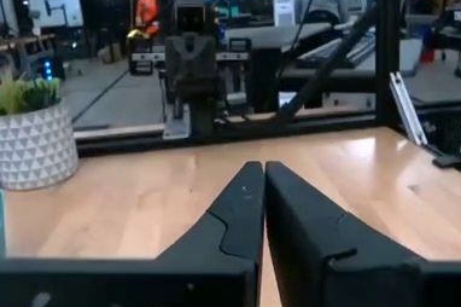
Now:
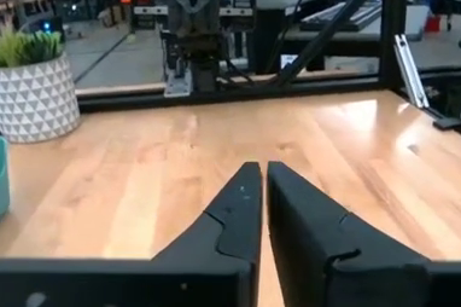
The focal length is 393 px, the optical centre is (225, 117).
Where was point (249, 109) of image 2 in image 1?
[248, 149]
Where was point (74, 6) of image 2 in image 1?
[74, 44]
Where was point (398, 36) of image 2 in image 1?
[393, 74]
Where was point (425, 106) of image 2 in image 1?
[424, 144]
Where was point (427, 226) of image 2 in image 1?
hidden
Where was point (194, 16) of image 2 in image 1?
[191, 62]
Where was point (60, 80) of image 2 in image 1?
[59, 126]
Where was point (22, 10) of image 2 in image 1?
[23, 49]
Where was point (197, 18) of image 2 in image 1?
[194, 64]
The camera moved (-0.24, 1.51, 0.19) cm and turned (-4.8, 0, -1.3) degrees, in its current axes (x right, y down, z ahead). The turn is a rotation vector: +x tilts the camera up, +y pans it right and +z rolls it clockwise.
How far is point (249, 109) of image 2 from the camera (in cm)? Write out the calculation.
Same point in image 1: (248, 149)
Lens distortion: small
Without the rotation = (248, 149) rotated by (4.8, 0, 1.3) degrees = (248, 117)
Disparity in y = 117 - 109 = 8 px, too small to triangulate
Depth ≈ 70.6 cm
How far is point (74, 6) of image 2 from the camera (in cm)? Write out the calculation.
Same point in image 1: (74, 44)
Lens distortion: small
Without the rotation = (74, 44) rotated by (4.8, 0, 1.3) degrees = (73, 6)
Disparity in x = 73 - 74 = -1 px, too small to triangulate
Depth ≈ 571.7 cm
